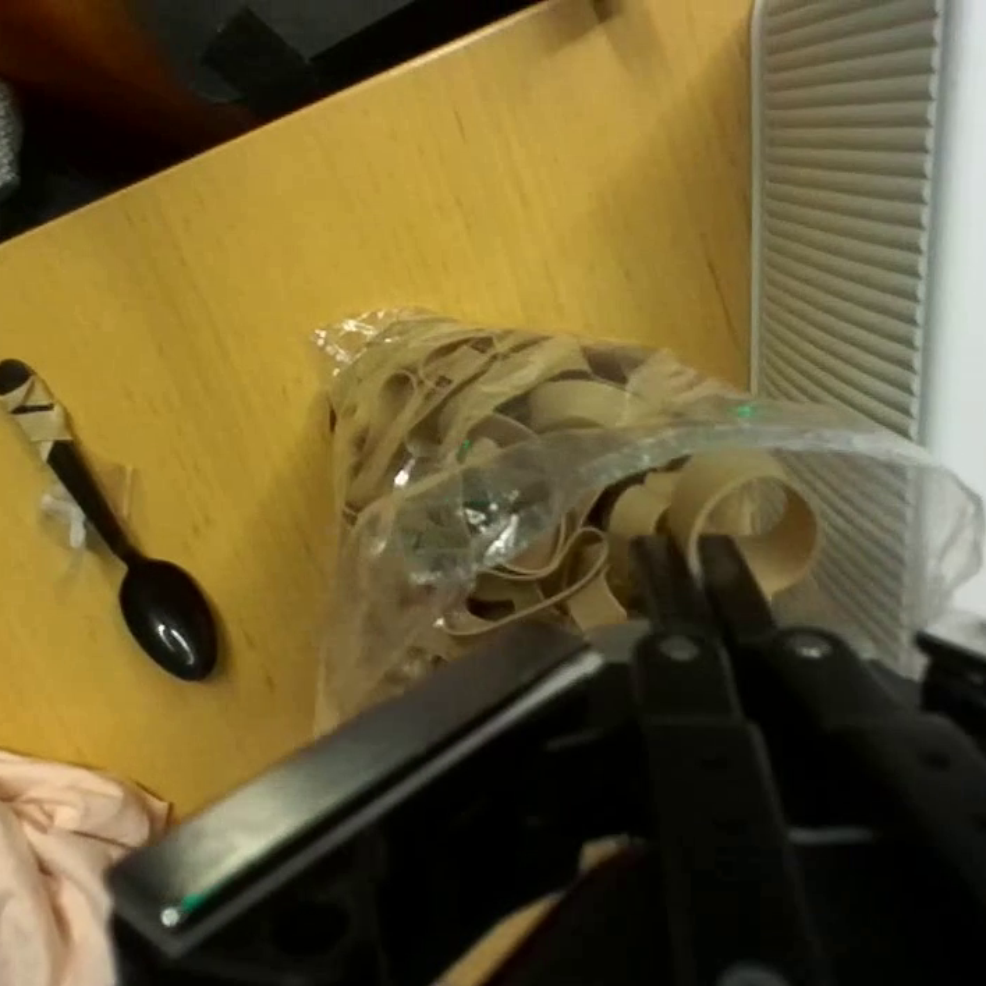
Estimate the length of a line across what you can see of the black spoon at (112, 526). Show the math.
Real size ≈ 15.6 cm
Opposite edges: (8, 360), (206, 675)
Apparent size = √((206 − 8)² + (675 − 360)²) = 372 px
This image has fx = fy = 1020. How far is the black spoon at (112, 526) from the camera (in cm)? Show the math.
Depth = focal length × real size / apparent size = 1020 × 15.6 / 372 = 42.8 cm
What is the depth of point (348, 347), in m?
0.414
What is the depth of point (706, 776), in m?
0.099
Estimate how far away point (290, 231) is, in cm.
40.5
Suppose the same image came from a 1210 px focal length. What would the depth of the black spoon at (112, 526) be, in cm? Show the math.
Depth = focal length × real size / apparent size = 1210 × 15.6 / 372 = 50.7 cm
